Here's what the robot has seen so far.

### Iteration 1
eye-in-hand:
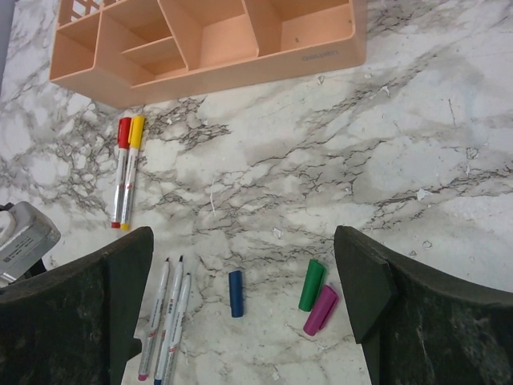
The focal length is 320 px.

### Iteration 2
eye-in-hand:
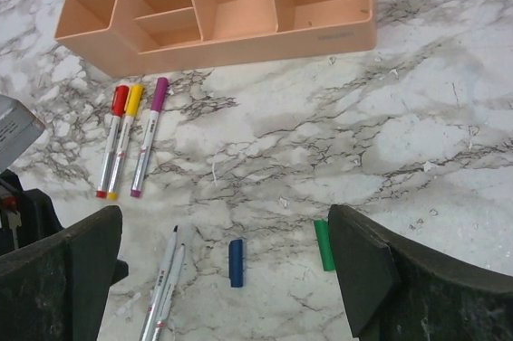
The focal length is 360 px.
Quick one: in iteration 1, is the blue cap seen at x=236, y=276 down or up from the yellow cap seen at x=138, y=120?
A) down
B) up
A
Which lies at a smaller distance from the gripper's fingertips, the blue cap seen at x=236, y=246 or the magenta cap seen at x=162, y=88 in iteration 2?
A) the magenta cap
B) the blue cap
B
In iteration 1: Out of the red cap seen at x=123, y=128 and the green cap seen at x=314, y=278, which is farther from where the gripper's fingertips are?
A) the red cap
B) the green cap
A
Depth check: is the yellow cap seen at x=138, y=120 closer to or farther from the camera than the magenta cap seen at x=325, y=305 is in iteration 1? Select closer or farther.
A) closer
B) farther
B
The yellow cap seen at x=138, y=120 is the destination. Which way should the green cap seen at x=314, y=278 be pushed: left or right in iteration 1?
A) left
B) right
A
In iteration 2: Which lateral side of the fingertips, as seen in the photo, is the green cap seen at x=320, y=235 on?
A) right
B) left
A
